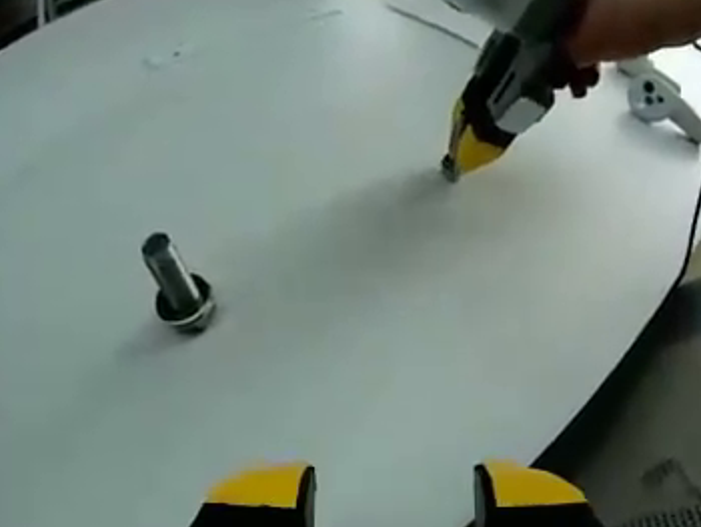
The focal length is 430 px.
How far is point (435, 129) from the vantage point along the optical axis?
38.0 centimetres

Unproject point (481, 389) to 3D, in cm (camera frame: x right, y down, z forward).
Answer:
(7.5, 7.3, 23.0)

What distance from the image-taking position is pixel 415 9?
1.944 feet

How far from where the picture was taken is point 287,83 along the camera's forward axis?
430mm

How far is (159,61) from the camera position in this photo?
486 mm

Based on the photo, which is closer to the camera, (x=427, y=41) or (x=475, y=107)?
(x=475, y=107)

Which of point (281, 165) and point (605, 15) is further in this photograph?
point (281, 165)

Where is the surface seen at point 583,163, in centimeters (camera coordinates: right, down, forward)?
(22.6, -10.1, 36.3)

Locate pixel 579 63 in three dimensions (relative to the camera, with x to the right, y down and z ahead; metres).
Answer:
(0.135, -0.124, 0.209)

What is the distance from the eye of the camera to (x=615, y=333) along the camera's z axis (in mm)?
250

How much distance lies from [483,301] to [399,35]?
0.425 meters

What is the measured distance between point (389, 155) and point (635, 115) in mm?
364

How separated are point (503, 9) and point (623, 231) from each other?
0.737 feet

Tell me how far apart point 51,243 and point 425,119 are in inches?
14.22

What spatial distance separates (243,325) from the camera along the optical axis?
0.255 meters

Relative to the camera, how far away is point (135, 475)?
19.6 centimetres

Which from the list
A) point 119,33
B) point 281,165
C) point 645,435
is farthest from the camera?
point 119,33

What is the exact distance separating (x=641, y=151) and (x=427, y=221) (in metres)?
0.302

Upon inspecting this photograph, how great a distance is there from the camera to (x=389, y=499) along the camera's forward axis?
19.4cm

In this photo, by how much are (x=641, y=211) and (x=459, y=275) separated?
21.1cm

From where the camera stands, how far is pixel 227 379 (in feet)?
0.766

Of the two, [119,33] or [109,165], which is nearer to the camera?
[109,165]

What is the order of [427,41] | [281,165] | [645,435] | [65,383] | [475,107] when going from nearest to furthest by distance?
1. [645,435]
2. [65,383]
3. [475,107]
4. [281,165]
5. [427,41]
